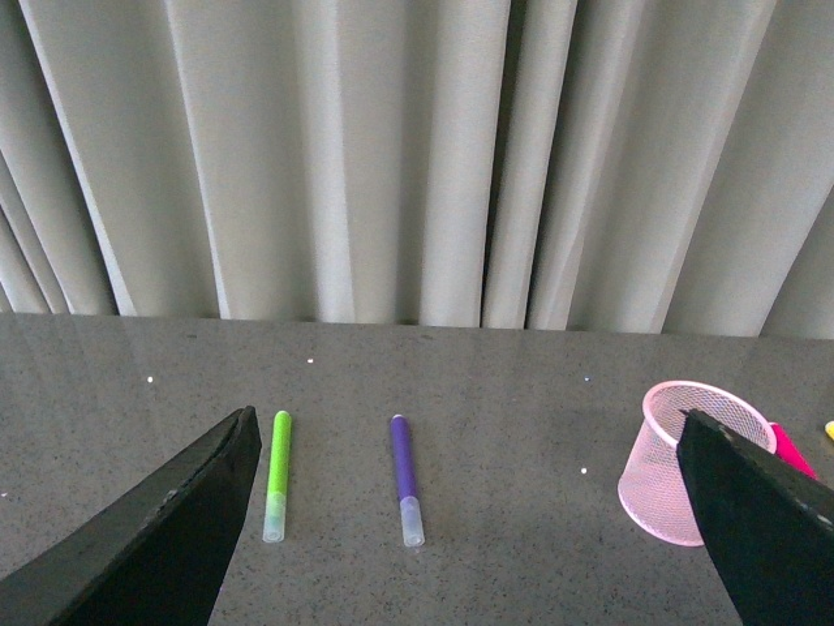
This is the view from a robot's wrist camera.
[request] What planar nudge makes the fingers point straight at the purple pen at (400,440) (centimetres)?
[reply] Left: 2.3 cm / down: 26.3 cm
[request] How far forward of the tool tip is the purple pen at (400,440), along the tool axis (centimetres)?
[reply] 28.0 cm
